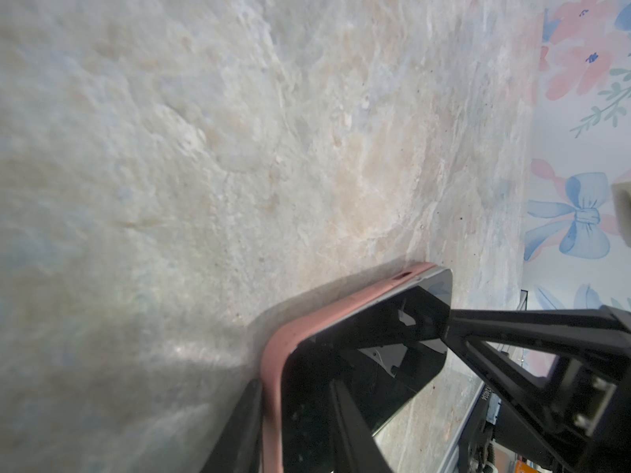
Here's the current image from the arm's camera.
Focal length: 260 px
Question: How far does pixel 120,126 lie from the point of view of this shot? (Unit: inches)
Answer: 2.5 in

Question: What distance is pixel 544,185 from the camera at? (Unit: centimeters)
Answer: 46.4 cm

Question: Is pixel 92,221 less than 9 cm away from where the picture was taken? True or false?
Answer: True

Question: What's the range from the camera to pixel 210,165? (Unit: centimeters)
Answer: 7.9 cm

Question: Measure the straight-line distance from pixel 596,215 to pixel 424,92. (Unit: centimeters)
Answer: 57.7 cm

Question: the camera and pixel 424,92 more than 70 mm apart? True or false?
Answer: True

